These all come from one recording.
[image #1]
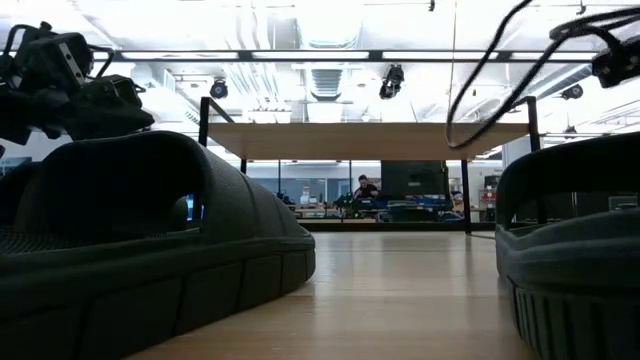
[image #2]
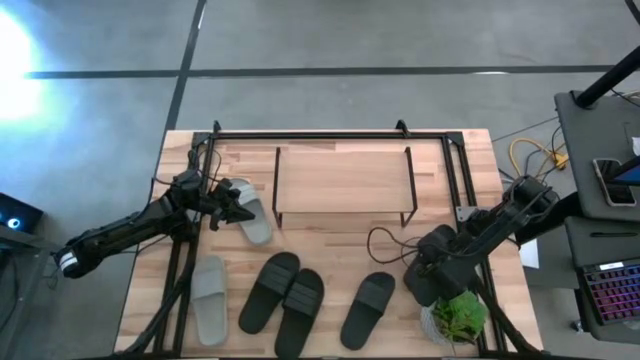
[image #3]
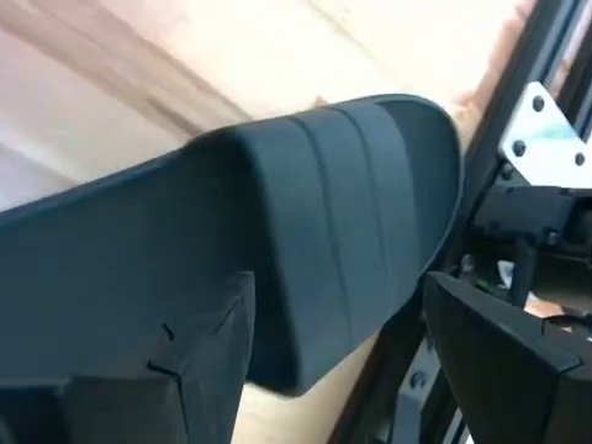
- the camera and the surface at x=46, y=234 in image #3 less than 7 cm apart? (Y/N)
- N
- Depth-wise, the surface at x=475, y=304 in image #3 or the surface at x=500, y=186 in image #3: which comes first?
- the surface at x=475, y=304 in image #3
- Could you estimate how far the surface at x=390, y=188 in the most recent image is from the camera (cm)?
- 15.5 cm
